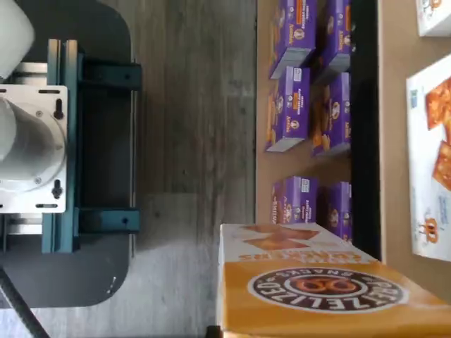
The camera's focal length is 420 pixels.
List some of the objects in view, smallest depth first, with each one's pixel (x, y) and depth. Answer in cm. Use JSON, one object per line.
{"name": "cardboard box", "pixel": [429, 90], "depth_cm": 31.3}
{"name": "purple snack box", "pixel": [297, 200], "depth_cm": 78.3}
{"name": "purple snack box", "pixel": [340, 220], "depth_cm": 79.3}
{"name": "purple snack box", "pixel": [289, 103], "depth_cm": 80.1}
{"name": "purple snack box", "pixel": [293, 24], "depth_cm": 81.3}
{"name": "purple snack box", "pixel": [339, 108], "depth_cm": 82.6}
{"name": "purple snack box", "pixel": [335, 56], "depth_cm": 83.9}
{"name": "cardboard box", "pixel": [331, 58], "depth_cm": 85.5}
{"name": "cardboard box", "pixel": [331, 112], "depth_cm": 87.1}

